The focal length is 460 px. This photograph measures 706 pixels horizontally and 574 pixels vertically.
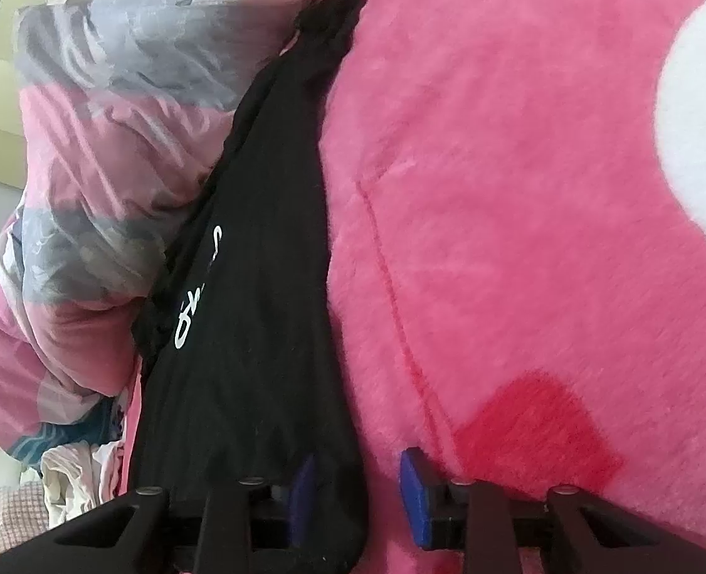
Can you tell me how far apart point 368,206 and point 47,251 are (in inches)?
20.74

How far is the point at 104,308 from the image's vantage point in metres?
0.633

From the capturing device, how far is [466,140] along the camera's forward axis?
6.77 inches

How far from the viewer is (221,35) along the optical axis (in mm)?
489

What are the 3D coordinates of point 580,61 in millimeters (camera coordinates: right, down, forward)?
(75, -79, 132)

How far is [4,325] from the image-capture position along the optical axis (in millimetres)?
583

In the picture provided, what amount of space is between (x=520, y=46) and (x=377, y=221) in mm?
98

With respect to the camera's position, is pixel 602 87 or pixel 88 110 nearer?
pixel 602 87

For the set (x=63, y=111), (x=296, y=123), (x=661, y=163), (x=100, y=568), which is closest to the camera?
(x=100, y=568)

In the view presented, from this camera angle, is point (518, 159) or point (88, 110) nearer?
point (518, 159)

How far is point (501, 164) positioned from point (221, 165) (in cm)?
43.2

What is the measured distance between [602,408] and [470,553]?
0.052 metres

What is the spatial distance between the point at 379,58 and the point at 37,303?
55.7 cm

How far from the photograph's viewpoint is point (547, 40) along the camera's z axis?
0.491 ft

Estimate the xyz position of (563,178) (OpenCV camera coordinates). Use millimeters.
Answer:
(61, -33, 126)

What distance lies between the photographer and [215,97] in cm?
55.1

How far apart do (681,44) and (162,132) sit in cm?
58.2

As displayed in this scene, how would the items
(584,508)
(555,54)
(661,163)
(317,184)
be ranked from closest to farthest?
(584,508) < (661,163) < (555,54) < (317,184)

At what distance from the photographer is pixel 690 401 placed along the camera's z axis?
0.079 m

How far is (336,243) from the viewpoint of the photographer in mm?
229

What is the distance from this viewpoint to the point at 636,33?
0.114 meters

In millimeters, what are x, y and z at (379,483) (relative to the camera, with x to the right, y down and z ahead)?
(9, 67, 151)

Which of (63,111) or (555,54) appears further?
(63,111)
